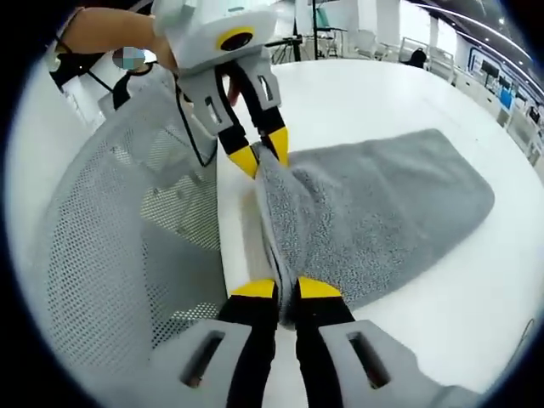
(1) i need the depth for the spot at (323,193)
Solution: approx. 0.184 m
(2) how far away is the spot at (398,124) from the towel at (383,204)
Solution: approx. 0.209 m
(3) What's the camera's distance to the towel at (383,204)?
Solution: approx. 0.179 m
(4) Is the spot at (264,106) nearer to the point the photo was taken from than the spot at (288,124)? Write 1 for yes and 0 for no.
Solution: 1
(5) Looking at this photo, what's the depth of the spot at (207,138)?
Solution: approx. 0.300 m
